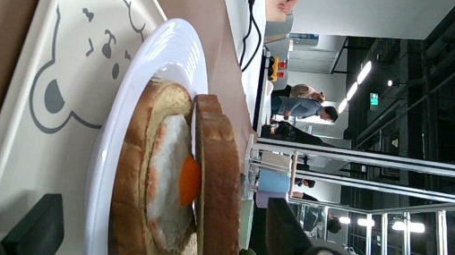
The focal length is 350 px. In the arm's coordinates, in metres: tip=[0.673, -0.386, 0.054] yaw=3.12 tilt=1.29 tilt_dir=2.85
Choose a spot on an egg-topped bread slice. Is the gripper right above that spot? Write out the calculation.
Egg-topped bread slice: pixel (147, 196)
Going straight down, the gripper lands at: (113, 204)
Gap right in the image: about 0.027 m
Gap up in the image: about -0.014 m, after correcting for the viewing angle (in raw pixels, the point is above the landing spot)
Image right, in the arm's axes = (cos(yaw), sin(yaw)) = (cos(3.12), sin(3.12)) = (-1.000, 0.022)
Image up, in the arm's axes = (-sin(yaw), cos(yaw)) = (-0.022, -1.000)
Move = gap right * image right + gap up * image up = 0.027 * (-1.000, 0.022) + (-0.014) * (-0.022, -1.000) = (-0.027, 0.015) m
Target = tip + move = (0.673, -0.386) + (-0.027, 0.015) = (0.646, -0.371) m
Length of the move = sqrt((-0.027)^2 + 0.015^2) = 0.031 m
Lined up (within 0.02 m)? 0.031 >= 0.02, so no
